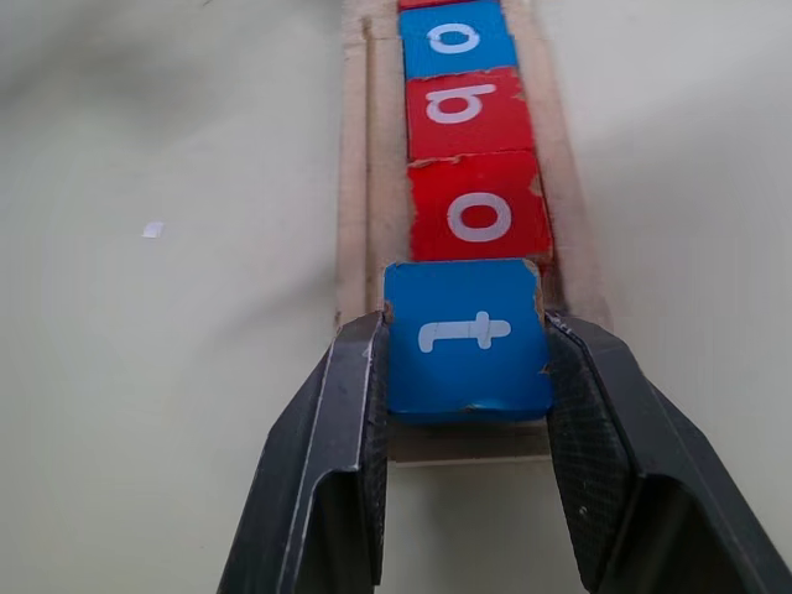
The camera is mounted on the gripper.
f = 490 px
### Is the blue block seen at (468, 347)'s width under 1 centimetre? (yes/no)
No

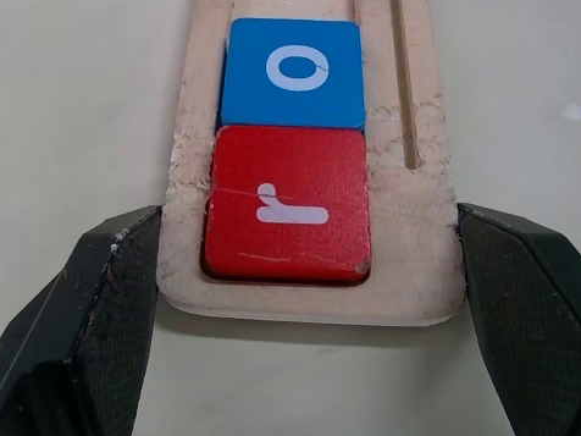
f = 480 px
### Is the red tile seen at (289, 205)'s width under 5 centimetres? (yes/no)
Yes

